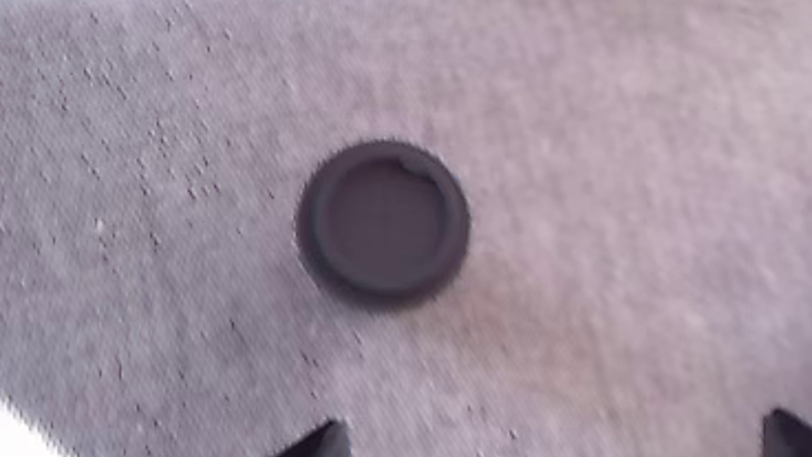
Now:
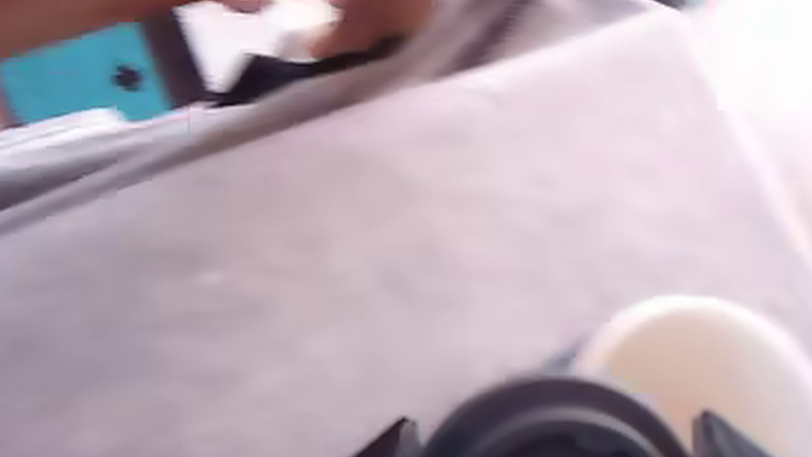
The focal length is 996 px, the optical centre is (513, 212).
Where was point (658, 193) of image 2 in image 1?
out of view
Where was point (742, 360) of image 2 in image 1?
out of view
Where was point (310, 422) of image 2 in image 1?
[800, 129]
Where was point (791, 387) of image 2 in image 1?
out of view
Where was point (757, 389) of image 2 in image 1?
out of view
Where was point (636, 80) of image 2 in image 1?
out of view
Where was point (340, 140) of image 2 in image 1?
out of view
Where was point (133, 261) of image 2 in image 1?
out of view
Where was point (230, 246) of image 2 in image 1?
out of view
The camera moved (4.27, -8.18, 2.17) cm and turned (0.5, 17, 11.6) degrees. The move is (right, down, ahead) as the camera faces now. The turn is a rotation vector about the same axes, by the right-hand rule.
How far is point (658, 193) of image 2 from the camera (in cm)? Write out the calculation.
Match in image 1: out of view, so can't triangulate
Estimated depth ≈ 34.0 cm
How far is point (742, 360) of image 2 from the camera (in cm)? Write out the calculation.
Match in image 1: out of view, so can't triangulate
Estimated depth ≈ 25.7 cm
